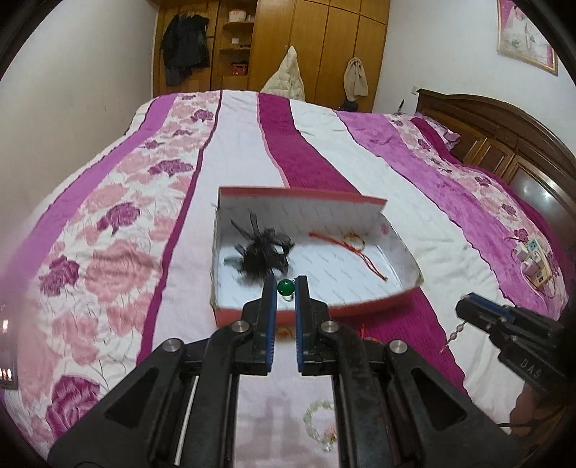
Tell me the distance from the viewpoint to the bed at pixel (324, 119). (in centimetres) 105.8
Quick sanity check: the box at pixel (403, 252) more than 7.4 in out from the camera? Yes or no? Yes.
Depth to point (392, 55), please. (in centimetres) 175.8
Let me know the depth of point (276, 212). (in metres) 0.329
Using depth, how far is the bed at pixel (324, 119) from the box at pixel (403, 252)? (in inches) 38.3
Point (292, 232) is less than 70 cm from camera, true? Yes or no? Yes.
